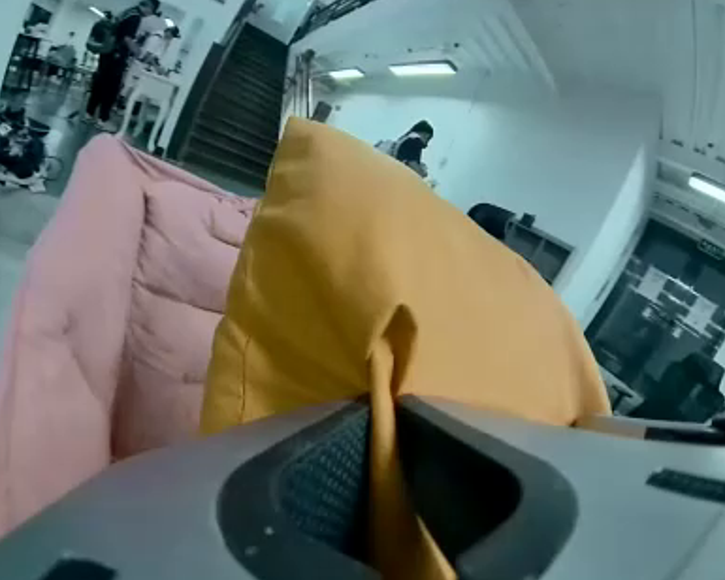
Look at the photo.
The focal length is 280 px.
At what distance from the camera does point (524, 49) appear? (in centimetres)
189.8 centimetres
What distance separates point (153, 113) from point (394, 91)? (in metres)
3.379 metres
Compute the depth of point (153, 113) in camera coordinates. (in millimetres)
2420 millimetres
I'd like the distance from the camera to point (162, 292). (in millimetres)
437 millimetres
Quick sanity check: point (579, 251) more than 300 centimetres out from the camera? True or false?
false
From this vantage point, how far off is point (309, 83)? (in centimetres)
357.6 centimetres
